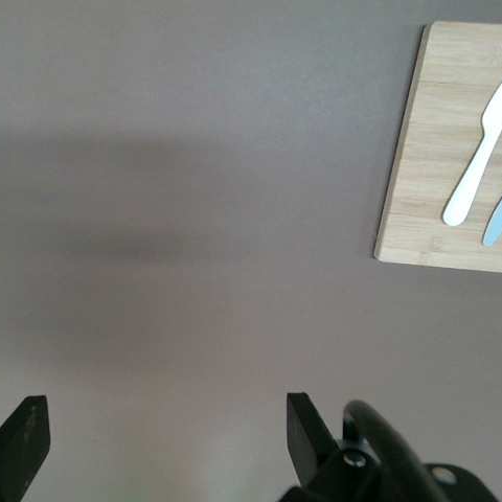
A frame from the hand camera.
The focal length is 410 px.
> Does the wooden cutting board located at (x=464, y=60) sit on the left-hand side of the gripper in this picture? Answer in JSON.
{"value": false}
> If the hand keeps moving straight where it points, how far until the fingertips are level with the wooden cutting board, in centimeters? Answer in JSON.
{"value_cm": 24.1}
